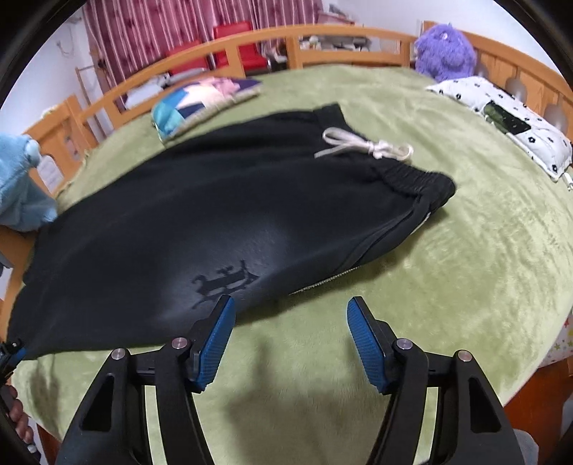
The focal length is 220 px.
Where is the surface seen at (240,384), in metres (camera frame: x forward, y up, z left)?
(0.152, -0.116, 0.042)

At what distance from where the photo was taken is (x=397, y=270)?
196 mm

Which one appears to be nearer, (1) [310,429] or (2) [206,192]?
(1) [310,429]

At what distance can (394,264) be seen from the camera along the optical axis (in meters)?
0.20

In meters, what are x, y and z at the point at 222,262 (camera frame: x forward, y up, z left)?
(0.216, -0.018, 0.068)

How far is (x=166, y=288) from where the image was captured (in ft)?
0.68

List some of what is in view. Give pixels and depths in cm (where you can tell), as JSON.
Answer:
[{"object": "purple plush", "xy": [446, 50]}, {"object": "white drawstring", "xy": [365, 147], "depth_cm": 27.9}, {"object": "patchwork pillow", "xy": [204, 104], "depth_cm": 49.0}, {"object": "logo", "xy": [224, 281], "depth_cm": 20.4}]

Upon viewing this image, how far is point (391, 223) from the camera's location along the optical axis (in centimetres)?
19.3

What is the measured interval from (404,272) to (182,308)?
21.9 centimetres

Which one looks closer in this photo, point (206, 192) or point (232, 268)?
point (232, 268)

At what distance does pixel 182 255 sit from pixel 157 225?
0.06 metres

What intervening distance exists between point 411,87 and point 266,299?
93.5cm

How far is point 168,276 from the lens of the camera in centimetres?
21.3

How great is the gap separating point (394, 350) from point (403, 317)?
122mm

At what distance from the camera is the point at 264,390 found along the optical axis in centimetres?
14.8

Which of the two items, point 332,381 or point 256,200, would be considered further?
point 256,200

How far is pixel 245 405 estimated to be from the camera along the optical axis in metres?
0.14

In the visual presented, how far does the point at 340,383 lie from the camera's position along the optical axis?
0.476 feet
